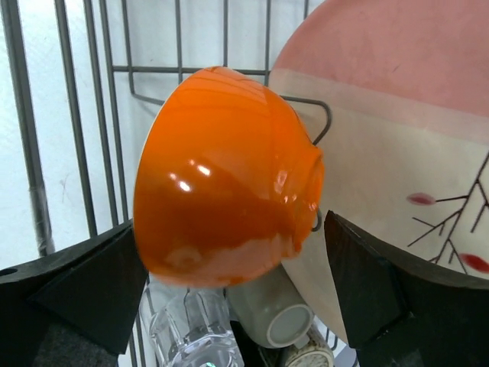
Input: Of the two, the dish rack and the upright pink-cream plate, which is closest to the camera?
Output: the dish rack
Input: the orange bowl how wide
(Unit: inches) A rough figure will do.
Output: 3 inches
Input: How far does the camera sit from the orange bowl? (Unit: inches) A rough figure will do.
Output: 4 inches
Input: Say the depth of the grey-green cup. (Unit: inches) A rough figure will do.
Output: 8 inches
